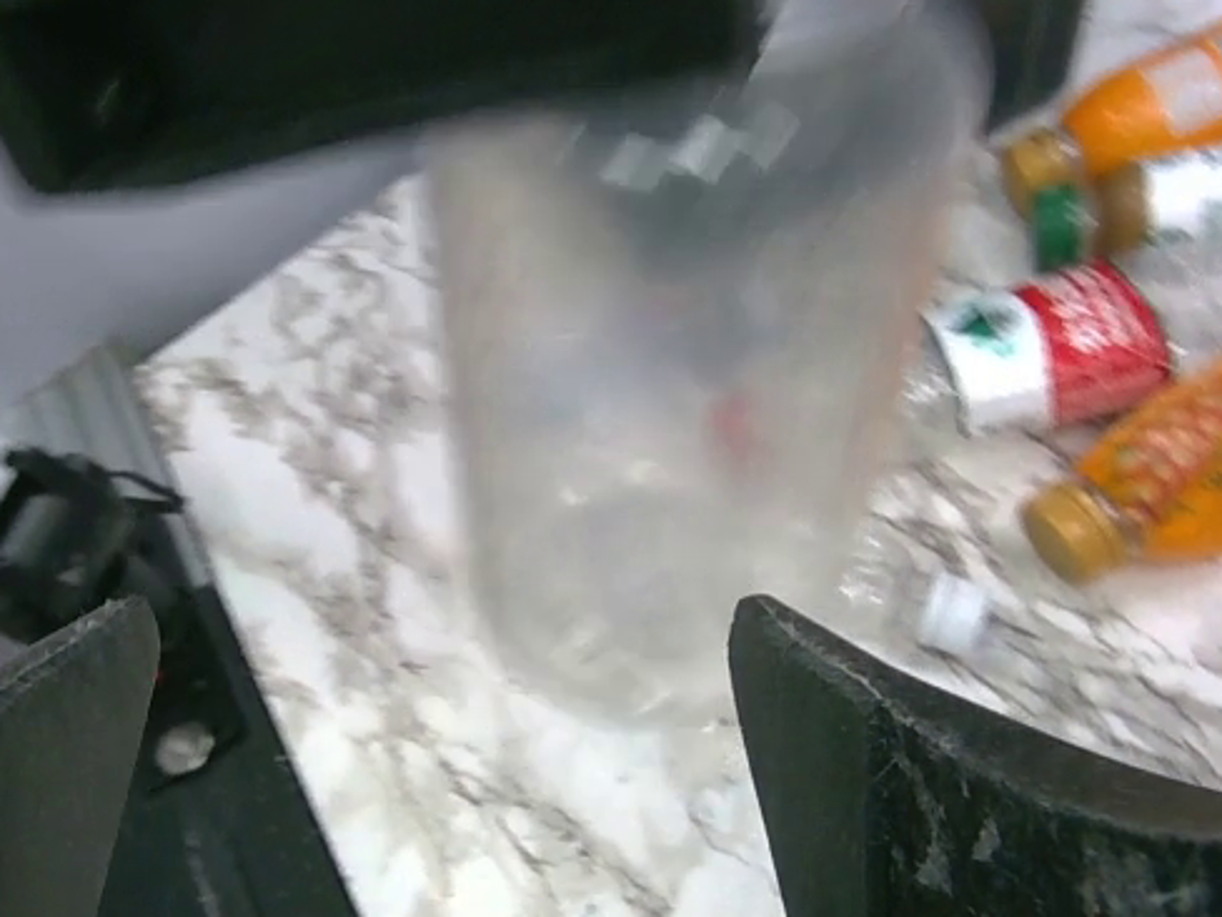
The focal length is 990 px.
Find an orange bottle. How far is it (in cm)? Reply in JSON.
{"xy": [1173, 487], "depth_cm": 35.8}
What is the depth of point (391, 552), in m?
0.546
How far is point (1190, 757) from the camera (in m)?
0.354
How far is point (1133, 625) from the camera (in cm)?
38.5
